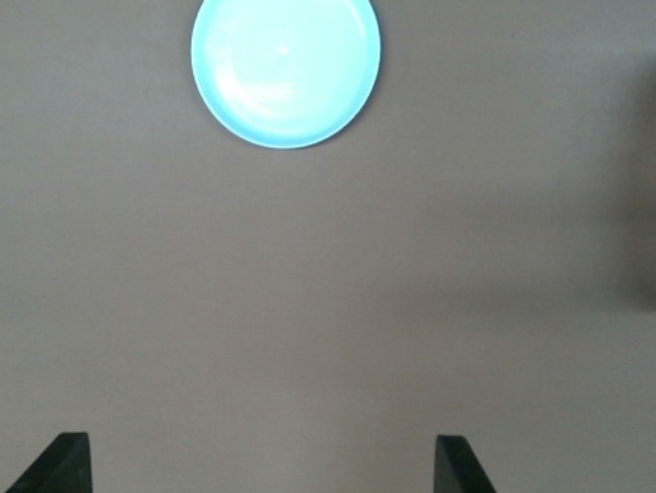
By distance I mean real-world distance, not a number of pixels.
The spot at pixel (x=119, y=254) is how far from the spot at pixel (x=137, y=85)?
Approximately 18.2 centimetres

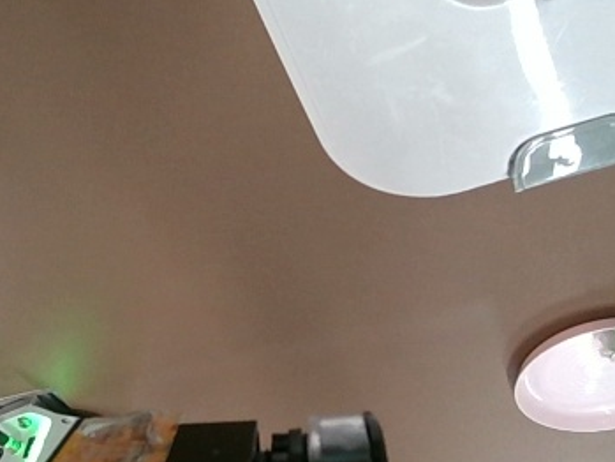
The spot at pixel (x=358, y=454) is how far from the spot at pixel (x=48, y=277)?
Approximately 56.7 centimetres

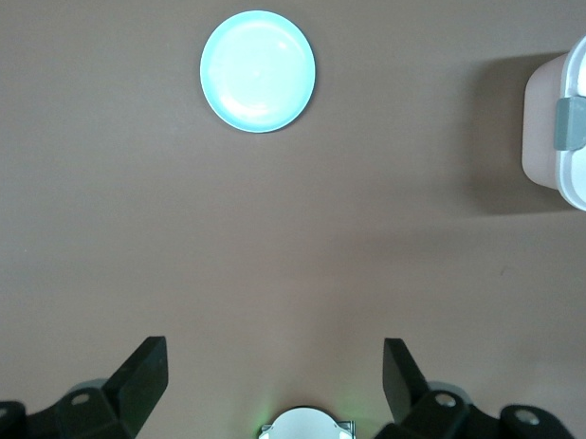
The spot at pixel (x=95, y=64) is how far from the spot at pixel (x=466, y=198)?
Approximately 67.0 centimetres

